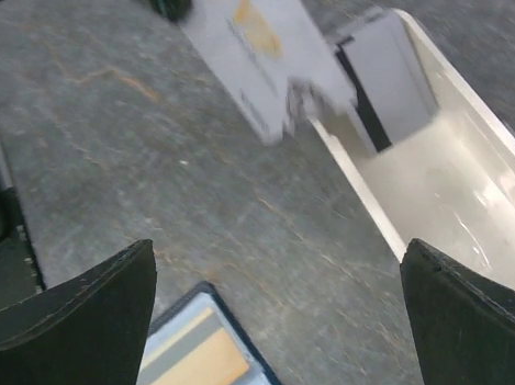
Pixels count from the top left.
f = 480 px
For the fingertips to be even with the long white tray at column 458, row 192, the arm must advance 13 cm.
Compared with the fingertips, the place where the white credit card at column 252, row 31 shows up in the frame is higher.
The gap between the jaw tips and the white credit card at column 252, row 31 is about 10 cm.
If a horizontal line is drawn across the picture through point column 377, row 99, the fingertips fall below it.
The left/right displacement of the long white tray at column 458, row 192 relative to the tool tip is 13 cm to the right.
